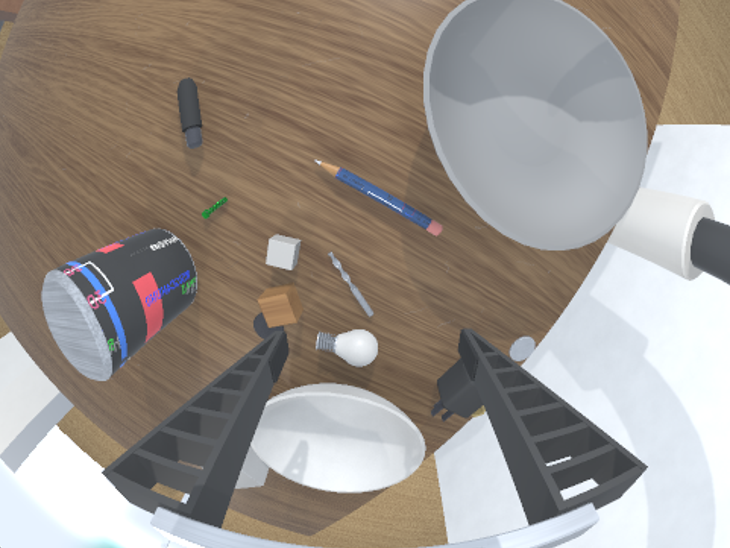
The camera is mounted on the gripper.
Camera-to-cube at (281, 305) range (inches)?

7.3 inches

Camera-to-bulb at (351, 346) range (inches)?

7.6 inches

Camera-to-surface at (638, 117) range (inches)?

4.4 inches

